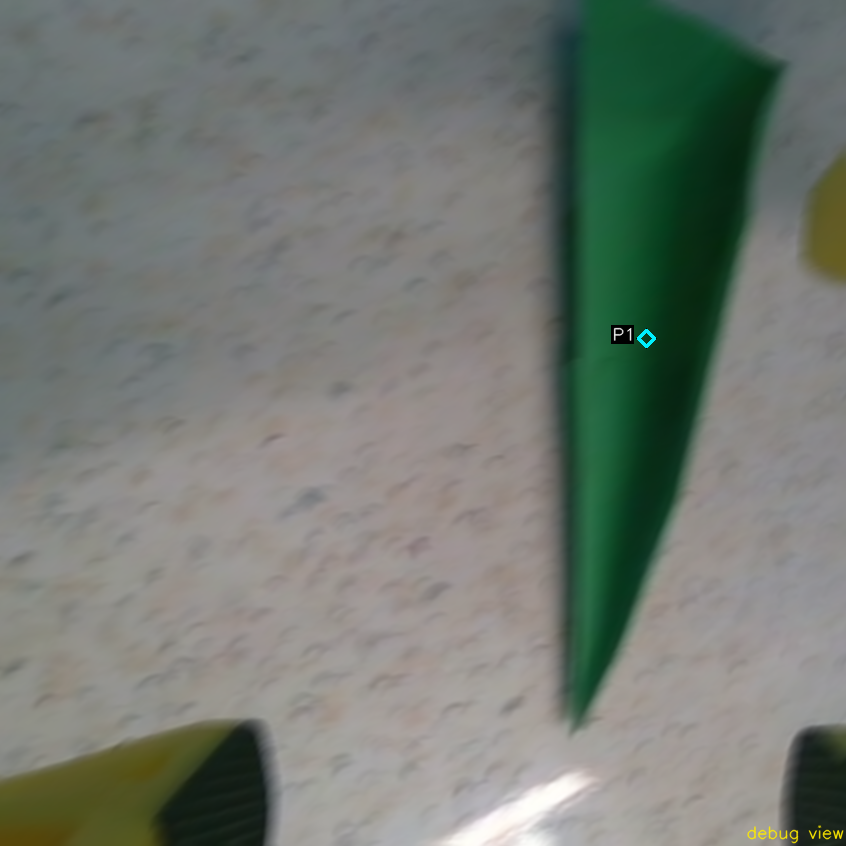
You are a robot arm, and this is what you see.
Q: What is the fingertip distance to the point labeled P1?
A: approx. 0.174 metres
